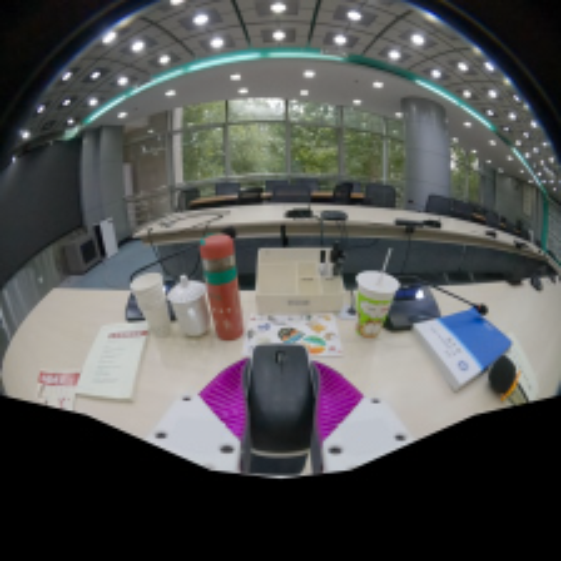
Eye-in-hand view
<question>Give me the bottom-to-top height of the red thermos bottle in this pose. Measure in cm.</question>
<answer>It's 22.0 centimeters tall.</answer>
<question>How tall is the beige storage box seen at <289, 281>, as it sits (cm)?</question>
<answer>It stands 11.4 centimeters high.</answer>
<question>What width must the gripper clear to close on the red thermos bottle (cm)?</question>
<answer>Somewhere near 5.4 centimeters.</answer>
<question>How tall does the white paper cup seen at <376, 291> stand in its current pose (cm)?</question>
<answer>It stands 13.4 centimeters high.</answer>
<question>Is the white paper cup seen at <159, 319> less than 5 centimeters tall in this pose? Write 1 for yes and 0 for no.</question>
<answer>0</answer>
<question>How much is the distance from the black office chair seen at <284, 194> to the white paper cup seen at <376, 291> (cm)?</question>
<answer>About 240.6 centimeters apart.</answer>
